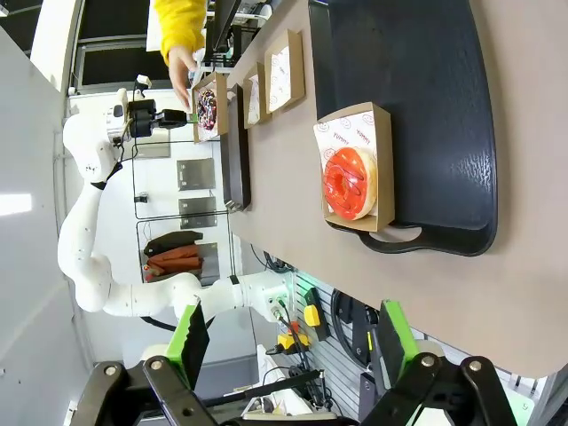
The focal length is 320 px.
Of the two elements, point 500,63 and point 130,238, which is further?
point 130,238

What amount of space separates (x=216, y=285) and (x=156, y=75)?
413.0 cm

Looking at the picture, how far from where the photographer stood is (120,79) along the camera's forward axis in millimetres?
3886

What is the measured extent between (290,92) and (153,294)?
0.720m

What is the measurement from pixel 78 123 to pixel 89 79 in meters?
4.271

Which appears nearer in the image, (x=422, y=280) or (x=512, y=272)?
(x=512, y=272)

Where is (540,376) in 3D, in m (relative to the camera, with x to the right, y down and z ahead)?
(0.219, 0.134, 0.189)

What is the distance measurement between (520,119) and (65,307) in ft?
14.214

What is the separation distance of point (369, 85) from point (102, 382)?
0.406 meters

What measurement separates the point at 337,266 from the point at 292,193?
203mm

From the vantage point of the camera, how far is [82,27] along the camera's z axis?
3.367 m

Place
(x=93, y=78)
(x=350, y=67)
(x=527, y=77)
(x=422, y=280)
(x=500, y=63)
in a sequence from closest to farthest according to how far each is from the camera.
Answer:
(x=527, y=77), (x=500, y=63), (x=422, y=280), (x=350, y=67), (x=93, y=78)

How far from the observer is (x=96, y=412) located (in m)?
0.069

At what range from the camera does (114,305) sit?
2.752ft

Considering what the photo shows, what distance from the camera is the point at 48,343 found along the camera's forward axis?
8.313ft

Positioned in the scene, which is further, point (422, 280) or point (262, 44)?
point (262, 44)

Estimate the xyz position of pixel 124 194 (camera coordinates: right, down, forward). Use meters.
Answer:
(-2.188, -0.349, 4.020)

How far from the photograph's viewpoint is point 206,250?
14.782ft

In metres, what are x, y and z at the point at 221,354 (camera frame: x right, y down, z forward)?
(-0.983, 2.073, 4.625)

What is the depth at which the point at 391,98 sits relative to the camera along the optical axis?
1.127 ft

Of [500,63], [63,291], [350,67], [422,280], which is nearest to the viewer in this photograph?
[500,63]

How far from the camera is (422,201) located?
322 millimetres

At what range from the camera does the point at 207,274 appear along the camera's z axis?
454.6 centimetres
